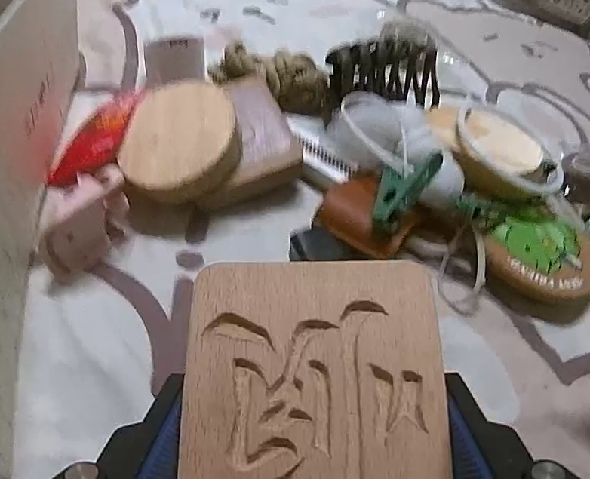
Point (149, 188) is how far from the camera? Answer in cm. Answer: It's 22.0 cm away.
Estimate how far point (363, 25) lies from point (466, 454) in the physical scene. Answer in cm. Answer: Somewhere around 41.5 cm.
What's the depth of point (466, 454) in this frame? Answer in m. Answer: It's roughly 0.086 m from the lens.
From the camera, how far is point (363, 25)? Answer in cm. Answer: Close to 41.3 cm.
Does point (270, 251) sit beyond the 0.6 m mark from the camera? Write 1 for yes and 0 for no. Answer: 0
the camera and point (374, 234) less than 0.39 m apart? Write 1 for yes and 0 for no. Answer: 1
